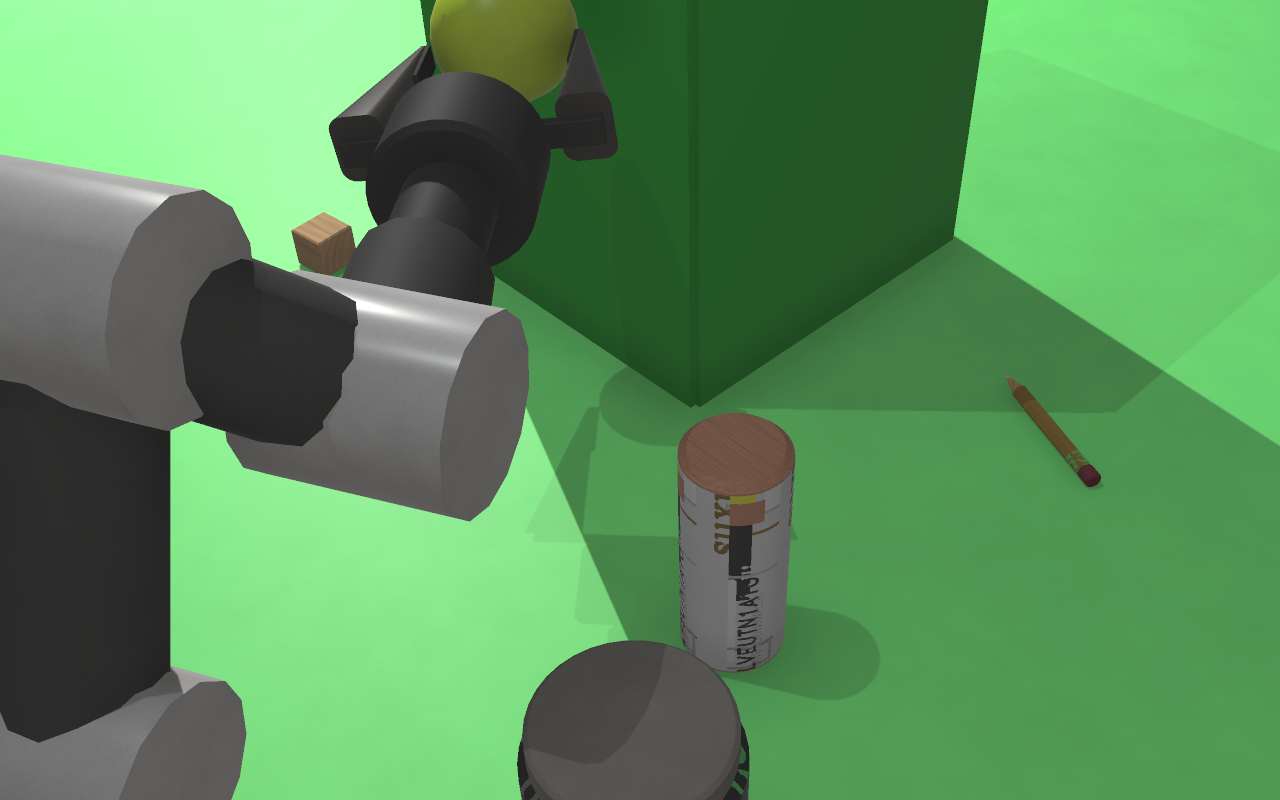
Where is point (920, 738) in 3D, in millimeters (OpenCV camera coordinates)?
(134, 162, 642)

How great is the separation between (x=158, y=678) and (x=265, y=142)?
2.364 feet

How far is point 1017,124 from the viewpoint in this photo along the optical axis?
106.3 centimetres

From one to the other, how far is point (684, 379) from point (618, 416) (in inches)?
1.83

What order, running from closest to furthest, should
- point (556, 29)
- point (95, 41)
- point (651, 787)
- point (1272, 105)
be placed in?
point (651, 787)
point (556, 29)
point (1272, 105)
point (95, 41)

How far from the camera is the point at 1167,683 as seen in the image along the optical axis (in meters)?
0.66

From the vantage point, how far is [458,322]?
16.73 inches

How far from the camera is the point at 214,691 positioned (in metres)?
0.45

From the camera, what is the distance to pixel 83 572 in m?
0.41

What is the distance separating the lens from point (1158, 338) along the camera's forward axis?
86.0 centimetres

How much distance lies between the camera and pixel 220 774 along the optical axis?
0.46 metres

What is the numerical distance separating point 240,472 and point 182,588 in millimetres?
90

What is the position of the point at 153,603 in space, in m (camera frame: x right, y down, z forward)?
(-0.154, 0.064, 0.426)

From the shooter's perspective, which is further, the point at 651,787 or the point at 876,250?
the point at 876,250

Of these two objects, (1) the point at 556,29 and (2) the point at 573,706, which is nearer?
(2) the point at 573,706

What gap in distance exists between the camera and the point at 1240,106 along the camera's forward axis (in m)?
1.07

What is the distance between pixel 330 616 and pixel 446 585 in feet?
0.20
